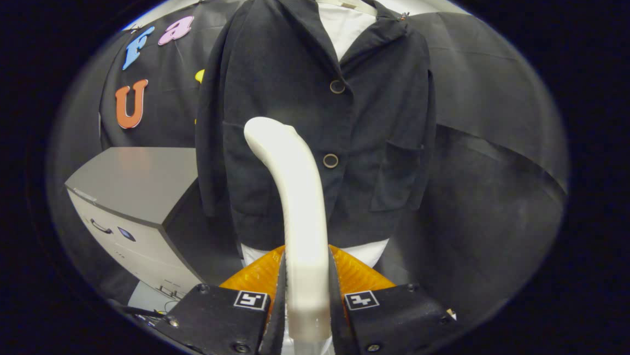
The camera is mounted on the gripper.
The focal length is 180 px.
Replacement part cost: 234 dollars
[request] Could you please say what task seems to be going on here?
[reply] A gripper seems to be holding a curved, pale object in front of some hanging clothing.
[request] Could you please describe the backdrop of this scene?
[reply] Dark fabric-like backdrop with colourful letters
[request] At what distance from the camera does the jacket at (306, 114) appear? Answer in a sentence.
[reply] The jacket at (306, 114) lies at roughly 0.217 m from the camera.
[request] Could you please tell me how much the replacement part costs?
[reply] 234 dollars
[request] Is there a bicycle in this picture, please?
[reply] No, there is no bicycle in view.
